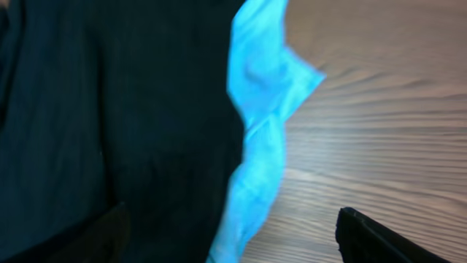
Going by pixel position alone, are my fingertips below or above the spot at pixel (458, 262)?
Above.

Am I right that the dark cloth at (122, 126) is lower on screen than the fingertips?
No.

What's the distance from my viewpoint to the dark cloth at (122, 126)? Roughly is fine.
233 millimeters.

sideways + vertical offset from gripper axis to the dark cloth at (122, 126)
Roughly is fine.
110 millimeters to the left; 25 millimeters down.

